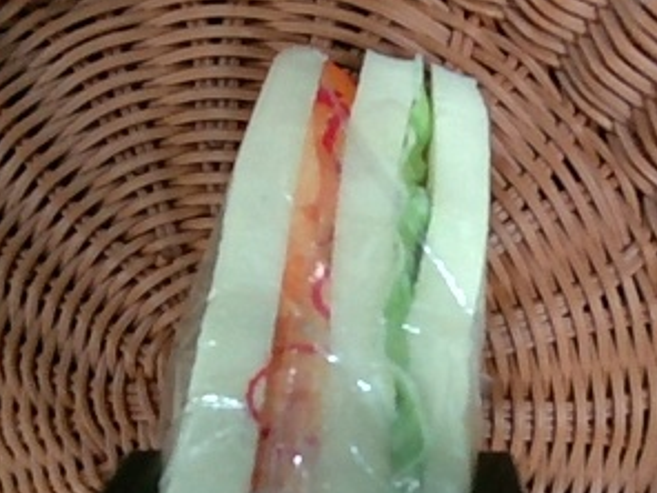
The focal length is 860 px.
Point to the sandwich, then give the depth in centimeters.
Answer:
[327, 416], 14.4 centimeters

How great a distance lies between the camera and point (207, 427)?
14.2 cm

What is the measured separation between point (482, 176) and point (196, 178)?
0.268 feet

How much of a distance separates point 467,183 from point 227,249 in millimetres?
48

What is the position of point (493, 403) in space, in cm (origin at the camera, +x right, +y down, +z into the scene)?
(4.2, 3.9, 21.5)

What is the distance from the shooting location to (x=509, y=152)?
0.20 metres

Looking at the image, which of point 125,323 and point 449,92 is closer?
point 449,92

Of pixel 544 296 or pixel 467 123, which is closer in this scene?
pixel 467 123

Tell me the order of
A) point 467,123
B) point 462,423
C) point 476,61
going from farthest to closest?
point 476,61 > point 467,123 > point 462,423

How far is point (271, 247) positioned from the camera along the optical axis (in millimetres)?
159

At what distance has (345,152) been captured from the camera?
0.553 feet

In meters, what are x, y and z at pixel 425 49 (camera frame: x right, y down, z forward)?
(0.023, -0.046, 0.200)

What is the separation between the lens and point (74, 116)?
219 mm

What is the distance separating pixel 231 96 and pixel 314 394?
0.308 ft

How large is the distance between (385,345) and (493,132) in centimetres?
7.4

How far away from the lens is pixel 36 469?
0.787 feet

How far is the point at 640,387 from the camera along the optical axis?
8.10 inches

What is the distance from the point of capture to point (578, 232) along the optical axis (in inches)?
7.98
